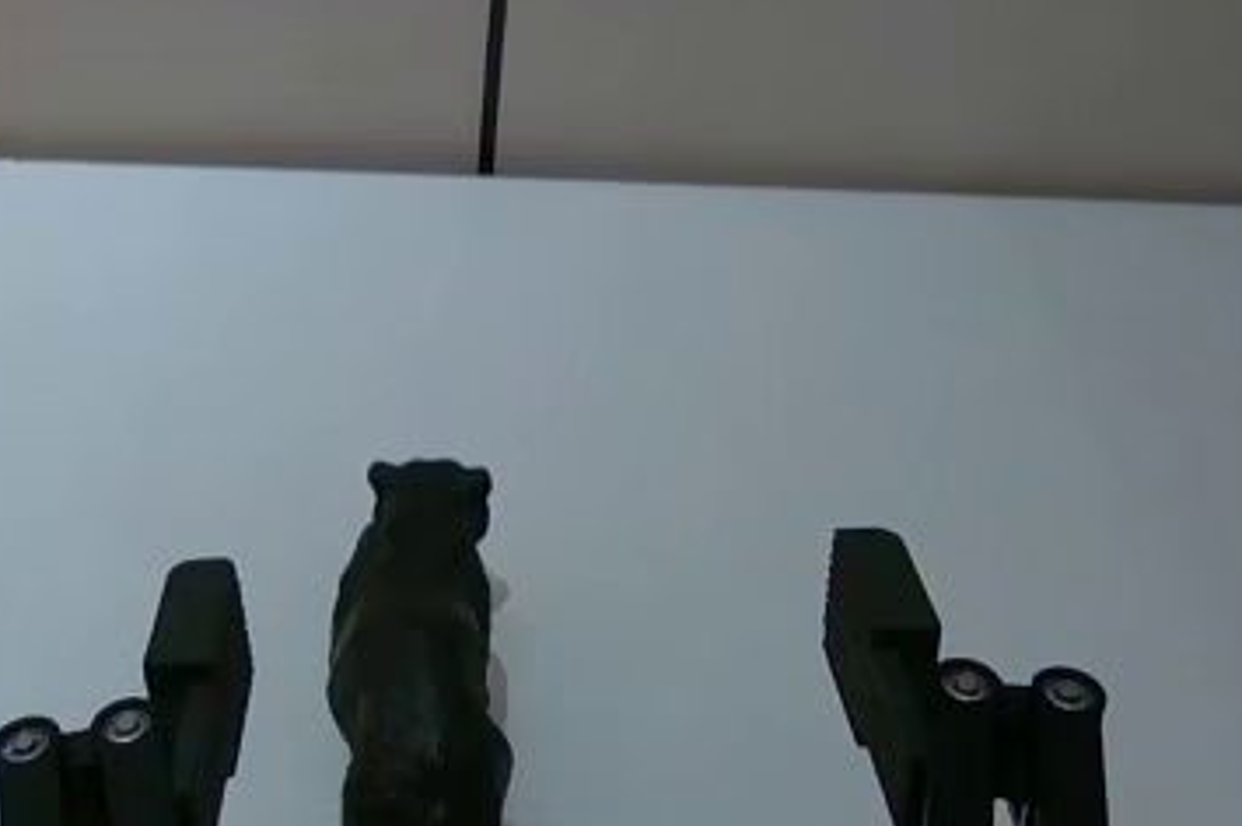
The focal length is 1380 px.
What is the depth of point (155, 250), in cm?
35.7
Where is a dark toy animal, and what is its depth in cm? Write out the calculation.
Position in the image: (411, 680)
Opposite edges: (326, 684), (489, 671)
Apparent size = sqrt((489 - 326)^2 + (684 - 671)^2) = 164 px
Real size: about 2.5 cm
Depth = focal length * real size / apparent size = 1380 * 2.5 / 164 = 21.0 cm
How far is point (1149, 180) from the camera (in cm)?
41.9
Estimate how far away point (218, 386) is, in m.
0.327
